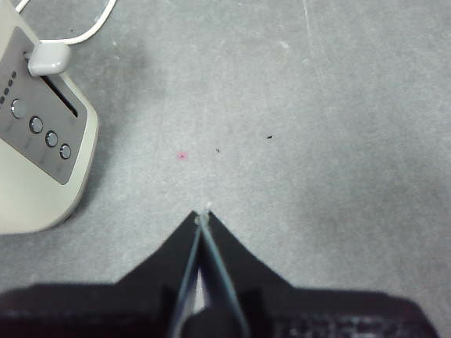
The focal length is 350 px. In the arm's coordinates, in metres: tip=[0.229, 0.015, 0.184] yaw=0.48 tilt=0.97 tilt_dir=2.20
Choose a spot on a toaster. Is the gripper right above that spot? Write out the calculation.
Toaster: at (25, 123)
Spot straight below the gripper: (252, 302)
Gap right in the picture ≈ -0.147 m
Gap up in the picture ≈ 0.105 m
Picture right, in the arm's axes = (cos(yaw), sin(yaw)) = (cos(0.48), sin(0.48)) = (0.887, 0.462)
Picture up, in the arm's axes = (-sin(yaw), cos(yaw)) = (-0.462, 0.887)
Move = gap right * picture right + gap up * picture up = -0.147 * (0.887, 0.462) + 0.105 * (-0.462, 0.887) = (-0.179, 0.025) m
New position = tip + move = (0.229, 0.015) + (-0.179, 0.025) = (0.050, 0.040) m
Length of the move = sqrt((-0.179)^2 + 0.025^2) = 0.181 m
Lined up (within 0.02 m)? 0.181 >= 0.02, so no
